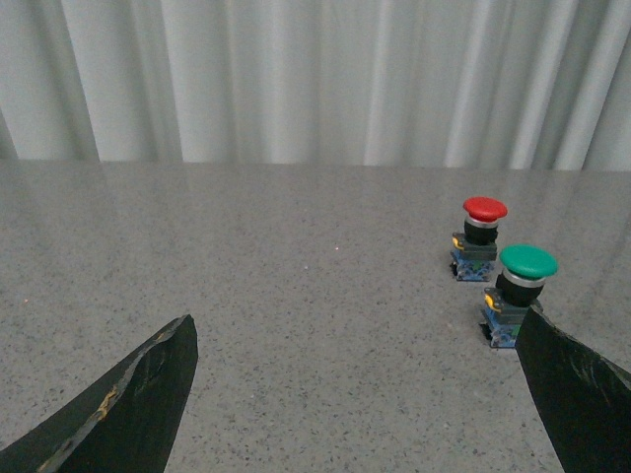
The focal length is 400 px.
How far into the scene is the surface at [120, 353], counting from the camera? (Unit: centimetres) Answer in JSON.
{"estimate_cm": 29.3}
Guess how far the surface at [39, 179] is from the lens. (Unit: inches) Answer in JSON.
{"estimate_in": 24.5}
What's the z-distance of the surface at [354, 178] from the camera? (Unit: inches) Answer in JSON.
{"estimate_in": 24.8}
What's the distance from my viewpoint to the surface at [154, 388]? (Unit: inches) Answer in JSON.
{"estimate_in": 3.0}
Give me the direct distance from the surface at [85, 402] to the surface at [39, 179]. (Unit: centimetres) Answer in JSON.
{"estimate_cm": 69.6}
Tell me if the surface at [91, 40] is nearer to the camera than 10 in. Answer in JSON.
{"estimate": false}
